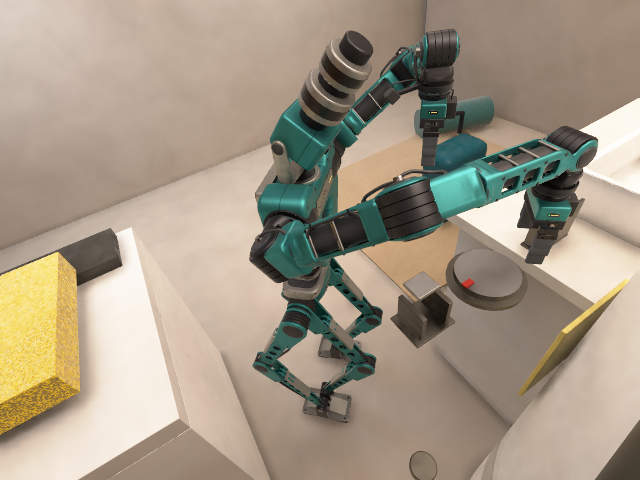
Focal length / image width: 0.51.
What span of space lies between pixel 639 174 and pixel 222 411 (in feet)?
4.922

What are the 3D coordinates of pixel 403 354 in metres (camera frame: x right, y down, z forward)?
(0.416, 0.570, 1.658)

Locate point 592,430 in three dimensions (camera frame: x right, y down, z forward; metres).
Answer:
(0.356, 0.249, 0.435)

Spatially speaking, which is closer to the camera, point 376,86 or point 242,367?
point 376,86

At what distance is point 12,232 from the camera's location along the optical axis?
2.710 m

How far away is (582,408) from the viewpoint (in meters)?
0.465

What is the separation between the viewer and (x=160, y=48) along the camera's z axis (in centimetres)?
253.9

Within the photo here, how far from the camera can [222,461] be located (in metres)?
0.878

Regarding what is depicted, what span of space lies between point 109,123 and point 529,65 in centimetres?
345.5

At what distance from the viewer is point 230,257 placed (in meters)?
2.320

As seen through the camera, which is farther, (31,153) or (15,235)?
(15,235)

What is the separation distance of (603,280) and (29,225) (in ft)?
11.936

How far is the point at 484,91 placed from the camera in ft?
10.607

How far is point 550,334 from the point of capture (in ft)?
3.197

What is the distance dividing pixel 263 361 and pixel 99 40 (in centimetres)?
253.3

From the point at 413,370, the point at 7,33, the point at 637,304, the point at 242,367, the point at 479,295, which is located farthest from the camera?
the point at 7,33

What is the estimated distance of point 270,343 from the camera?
1100mm

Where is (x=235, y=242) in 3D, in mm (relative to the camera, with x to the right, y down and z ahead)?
(-615, 18, 2426)

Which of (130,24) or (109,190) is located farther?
(109,190)

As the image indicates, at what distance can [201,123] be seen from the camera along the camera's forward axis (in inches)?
117.86

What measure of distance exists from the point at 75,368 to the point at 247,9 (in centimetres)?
290.5

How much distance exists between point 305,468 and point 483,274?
3.694 feet

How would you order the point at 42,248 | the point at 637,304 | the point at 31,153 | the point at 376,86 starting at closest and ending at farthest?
1. the point at 637,304
2. the point at 376,86
3. the point at 31,153
4. the point at 42,248
